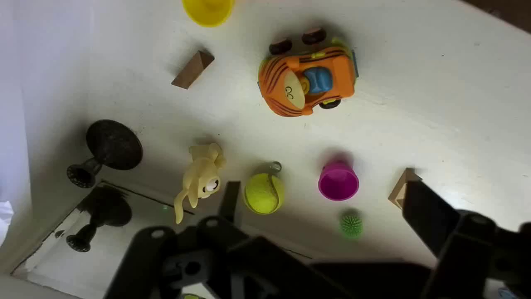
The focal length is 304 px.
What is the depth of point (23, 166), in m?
0.39
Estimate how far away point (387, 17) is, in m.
0.35
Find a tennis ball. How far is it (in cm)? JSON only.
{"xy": [263, 193], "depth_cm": 45.2}
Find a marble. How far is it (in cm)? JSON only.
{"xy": [275, 167], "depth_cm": 49.1}
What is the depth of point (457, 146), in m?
0.43
